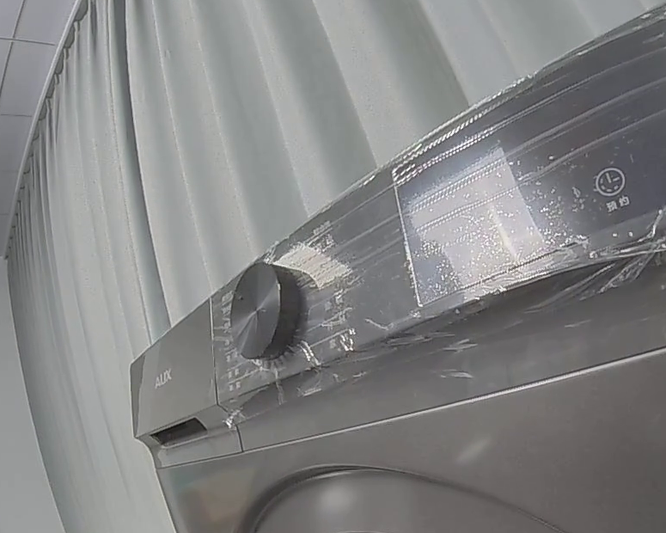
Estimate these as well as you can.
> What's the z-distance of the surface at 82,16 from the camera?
213.1 centimeters
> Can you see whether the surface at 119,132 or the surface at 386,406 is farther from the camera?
the surface at 119,132
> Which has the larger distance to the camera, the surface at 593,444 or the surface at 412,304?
the surface at 412,304
